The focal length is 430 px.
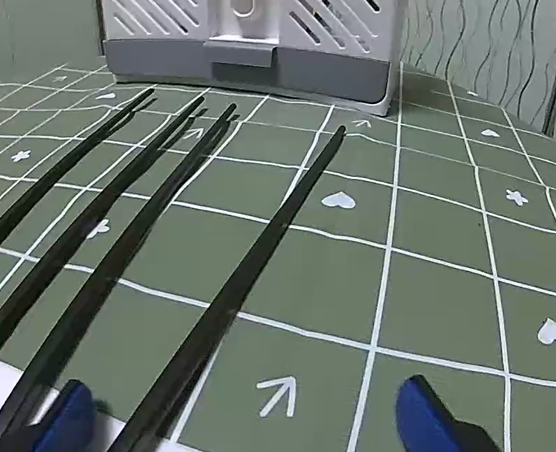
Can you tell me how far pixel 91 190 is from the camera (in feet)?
0.653

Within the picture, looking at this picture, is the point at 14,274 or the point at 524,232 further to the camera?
the point at 524,232

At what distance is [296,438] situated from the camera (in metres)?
0.107

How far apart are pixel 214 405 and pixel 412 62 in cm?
61.0

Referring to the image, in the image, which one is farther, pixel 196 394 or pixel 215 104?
pixel 215 104

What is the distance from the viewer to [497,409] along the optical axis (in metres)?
0.113

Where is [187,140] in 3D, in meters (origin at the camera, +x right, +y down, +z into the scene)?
(-0.052, -0.050, 0.242)

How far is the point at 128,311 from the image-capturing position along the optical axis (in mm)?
139

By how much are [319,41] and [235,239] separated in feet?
0.580

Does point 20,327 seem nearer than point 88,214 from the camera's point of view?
Yes

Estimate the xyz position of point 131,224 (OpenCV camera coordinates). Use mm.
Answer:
(-62, -1, 175)

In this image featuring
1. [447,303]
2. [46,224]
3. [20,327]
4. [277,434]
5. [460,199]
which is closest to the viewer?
[277,434]

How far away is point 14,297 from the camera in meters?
0.139

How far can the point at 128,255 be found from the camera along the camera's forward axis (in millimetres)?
161

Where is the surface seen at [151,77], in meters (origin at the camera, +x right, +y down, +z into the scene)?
(-0.103, -0.126, 0.332)

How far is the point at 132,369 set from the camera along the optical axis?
121 mm

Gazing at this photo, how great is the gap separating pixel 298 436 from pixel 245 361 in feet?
0.098

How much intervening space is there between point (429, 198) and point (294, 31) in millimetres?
155

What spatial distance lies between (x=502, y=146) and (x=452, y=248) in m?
0.148

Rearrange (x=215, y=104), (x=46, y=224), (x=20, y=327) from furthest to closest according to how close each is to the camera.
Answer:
(x=215, y=104), (x=46, y=224), (x=20, y=327)

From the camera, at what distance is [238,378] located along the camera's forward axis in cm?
12.2

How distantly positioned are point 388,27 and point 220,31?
12.7 cm

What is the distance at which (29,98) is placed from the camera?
13.02 inches
